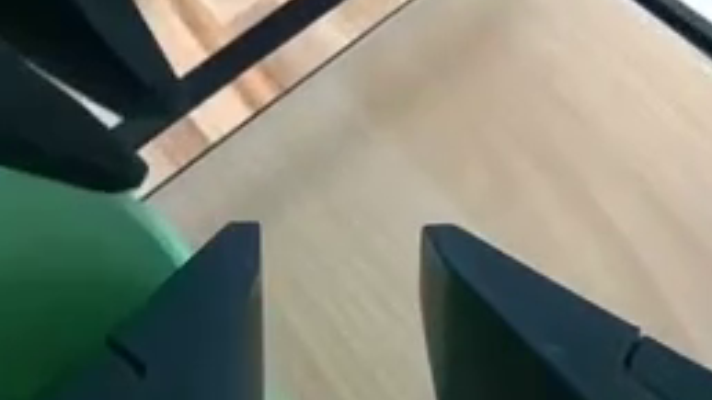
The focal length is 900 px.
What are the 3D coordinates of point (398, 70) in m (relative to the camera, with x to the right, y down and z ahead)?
(0.013, -0.040, 0.272)

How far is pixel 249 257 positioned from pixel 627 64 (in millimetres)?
189

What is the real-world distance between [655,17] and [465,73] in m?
0.06

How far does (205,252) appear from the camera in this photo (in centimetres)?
9.5

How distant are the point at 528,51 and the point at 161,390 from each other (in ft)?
0.71

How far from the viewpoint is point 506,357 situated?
0.08m

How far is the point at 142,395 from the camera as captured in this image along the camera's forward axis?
6.5 centimetres

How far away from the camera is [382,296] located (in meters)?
0.24

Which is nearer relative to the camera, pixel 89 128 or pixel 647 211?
pixel 89 128

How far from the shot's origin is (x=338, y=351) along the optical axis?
0.24 m

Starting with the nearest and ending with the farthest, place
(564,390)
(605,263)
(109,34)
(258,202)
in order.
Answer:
(564,390), (109,34), (605,263), (258,202)

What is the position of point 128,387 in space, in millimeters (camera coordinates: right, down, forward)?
(-17, 14, 66)

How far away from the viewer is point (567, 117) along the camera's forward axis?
25.4 cm

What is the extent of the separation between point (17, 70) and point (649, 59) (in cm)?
19.9

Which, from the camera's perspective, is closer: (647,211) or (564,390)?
(564,390)

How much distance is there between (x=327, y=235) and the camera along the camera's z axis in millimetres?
254

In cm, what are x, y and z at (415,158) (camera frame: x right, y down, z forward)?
(1.6, -1.2, 25.9)

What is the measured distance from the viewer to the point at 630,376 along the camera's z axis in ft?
0.24

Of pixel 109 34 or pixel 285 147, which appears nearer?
pixel 109 34

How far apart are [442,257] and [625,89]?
0.17 meters

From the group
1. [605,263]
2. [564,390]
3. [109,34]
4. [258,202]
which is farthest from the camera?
[258,202]

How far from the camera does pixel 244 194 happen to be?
0.27m

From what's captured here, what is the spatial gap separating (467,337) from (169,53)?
40.5 cm
